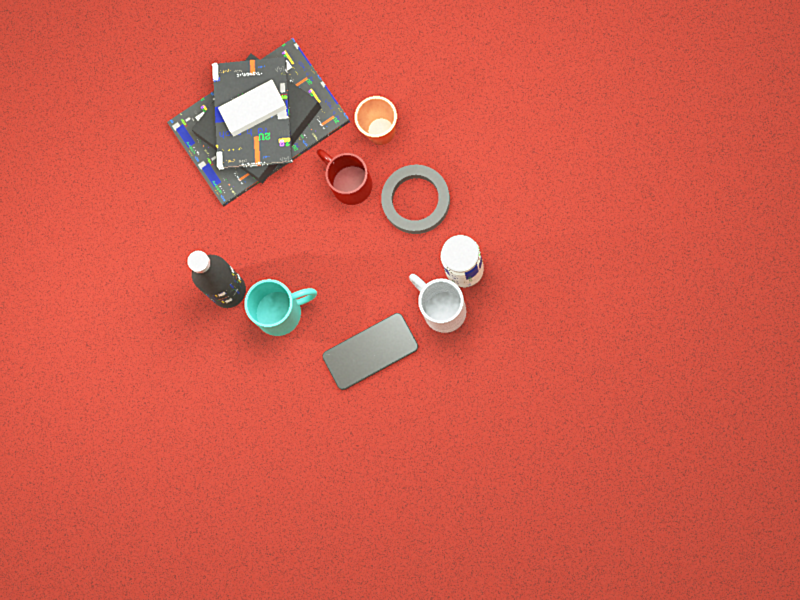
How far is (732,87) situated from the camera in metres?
2.73

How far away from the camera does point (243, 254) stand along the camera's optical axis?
275.4cm

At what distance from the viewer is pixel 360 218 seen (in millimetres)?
2746

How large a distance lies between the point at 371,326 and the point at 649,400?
45.4cm

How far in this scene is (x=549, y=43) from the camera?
9.089 ft

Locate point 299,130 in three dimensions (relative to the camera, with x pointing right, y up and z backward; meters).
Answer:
(-0.163, 0.275, -2.745)

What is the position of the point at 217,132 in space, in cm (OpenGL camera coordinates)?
(-29.4, 27.0, -272.6)

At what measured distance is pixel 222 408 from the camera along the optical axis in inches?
106.72

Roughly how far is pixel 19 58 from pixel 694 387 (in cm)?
124.6

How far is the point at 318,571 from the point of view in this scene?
264.9cm

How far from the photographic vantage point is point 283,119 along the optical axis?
2.72m

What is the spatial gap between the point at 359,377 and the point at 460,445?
19.3cm

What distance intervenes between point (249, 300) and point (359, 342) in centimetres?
18.9

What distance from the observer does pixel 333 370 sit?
269.7 cm
